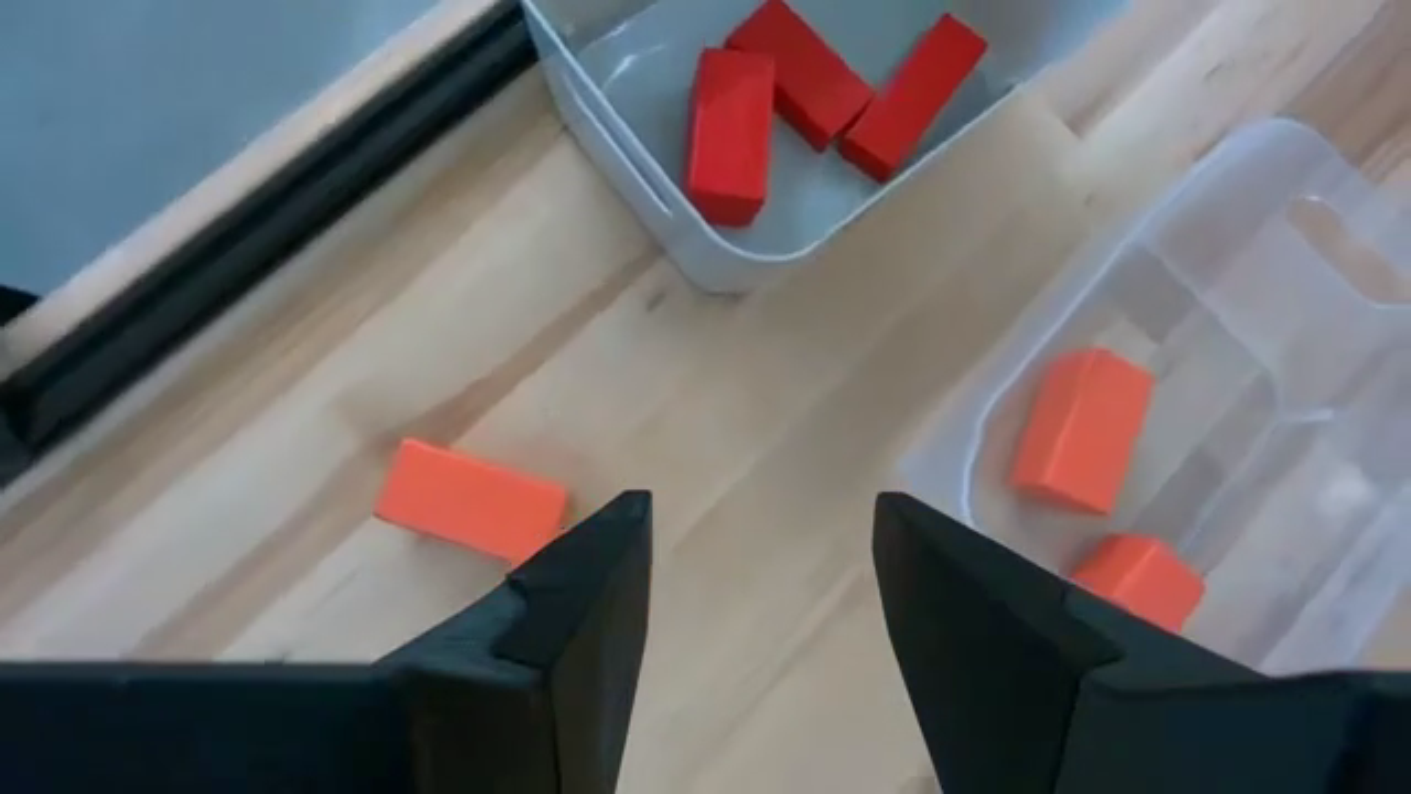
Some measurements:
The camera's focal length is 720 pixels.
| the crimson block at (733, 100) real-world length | 0.066 metres |
